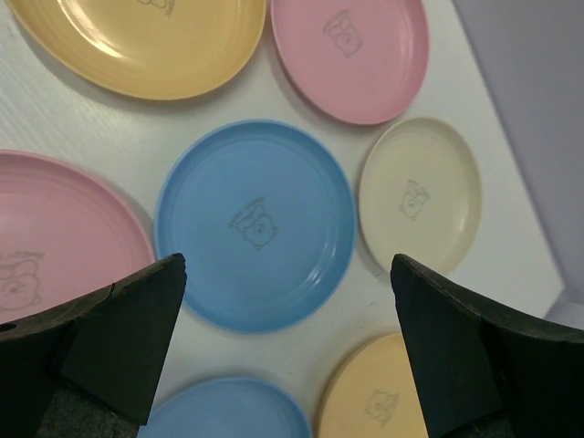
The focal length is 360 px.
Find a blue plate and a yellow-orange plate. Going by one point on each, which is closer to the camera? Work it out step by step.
Blue plate: at (256, 204), depth ≈ 35.0 cm
Yellow-orange plate: at (147, 49), depth ≈ 30.2 cm
Compare the depths: 30.2 < 35.0
Closer to the camera: yellow-orange plate
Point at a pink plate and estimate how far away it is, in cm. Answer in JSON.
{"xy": [353, 54], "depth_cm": 39.1}
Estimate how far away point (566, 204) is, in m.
0.525
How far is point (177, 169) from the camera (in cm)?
29.6
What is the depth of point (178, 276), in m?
0.141
